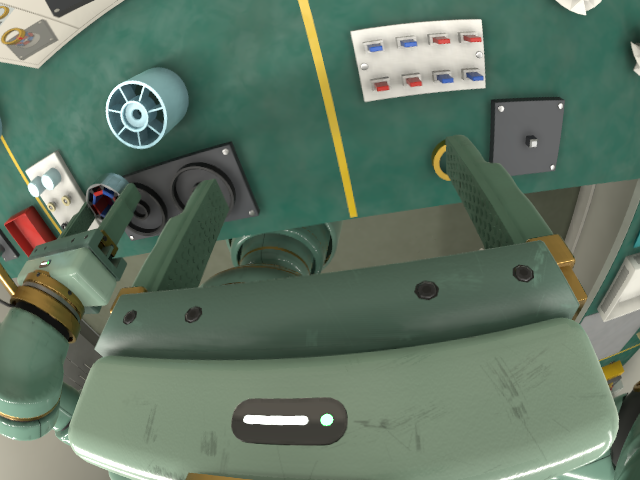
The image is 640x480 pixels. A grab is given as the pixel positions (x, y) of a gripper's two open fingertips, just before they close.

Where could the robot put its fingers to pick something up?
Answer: [[136, 71], [172, 133]]

